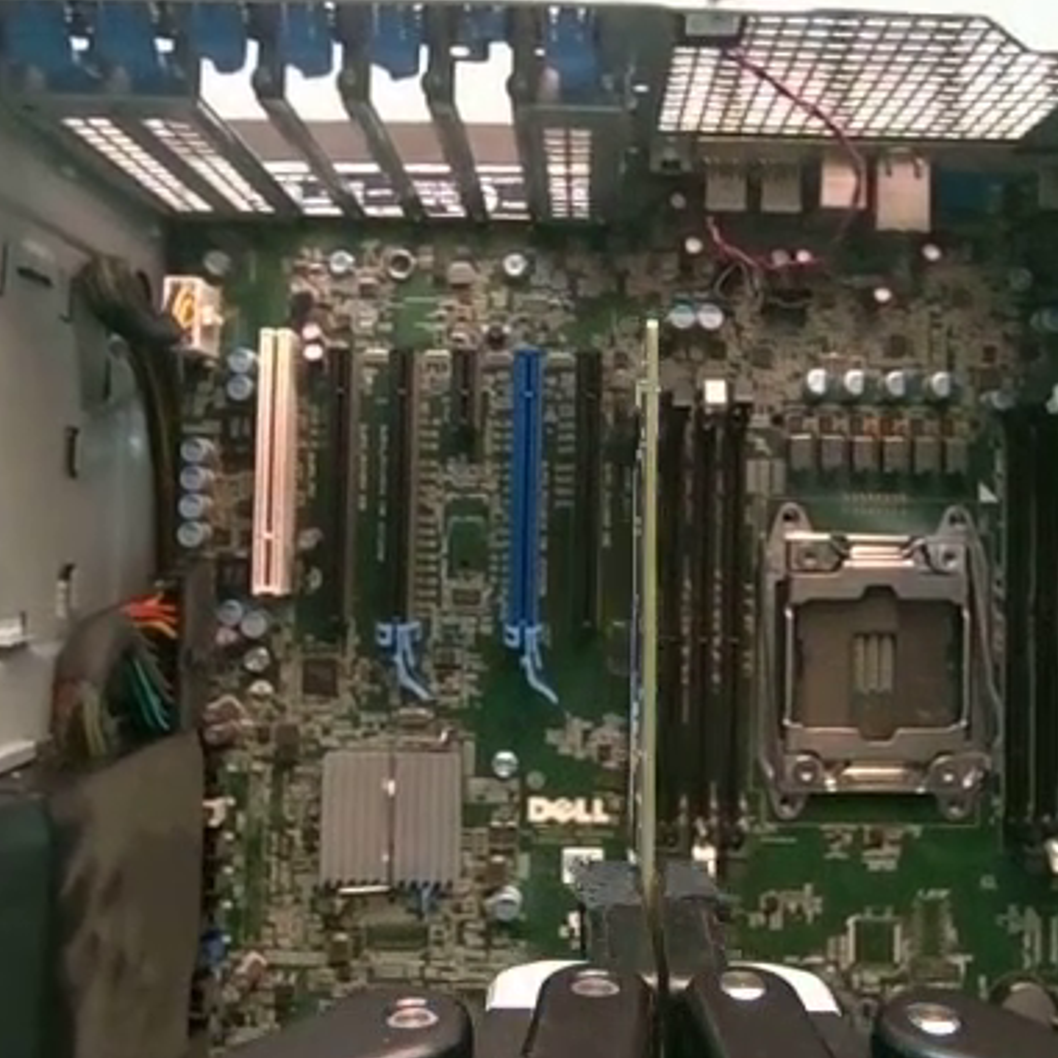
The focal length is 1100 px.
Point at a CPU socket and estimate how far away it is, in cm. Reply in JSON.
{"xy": [870, 662], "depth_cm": 36.1}
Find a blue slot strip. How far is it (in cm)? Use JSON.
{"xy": [526, 370], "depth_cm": 35.7}
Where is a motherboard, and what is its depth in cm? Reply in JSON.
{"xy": [895, 578], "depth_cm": 35.7}
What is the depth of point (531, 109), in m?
0.262
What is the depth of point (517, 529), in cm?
35.6
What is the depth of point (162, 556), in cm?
36.2
